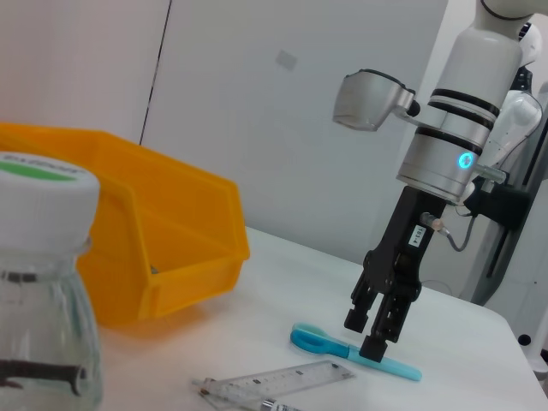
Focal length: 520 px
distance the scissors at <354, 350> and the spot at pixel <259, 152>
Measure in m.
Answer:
0.421 meters
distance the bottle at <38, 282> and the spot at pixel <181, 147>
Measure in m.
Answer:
0.729 meters
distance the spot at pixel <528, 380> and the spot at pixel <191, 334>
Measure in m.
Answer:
0.358 meters
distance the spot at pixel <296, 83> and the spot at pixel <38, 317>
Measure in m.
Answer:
0.707 meters
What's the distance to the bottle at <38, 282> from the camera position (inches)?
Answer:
5.3 inches
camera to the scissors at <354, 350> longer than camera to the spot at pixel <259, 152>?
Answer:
no
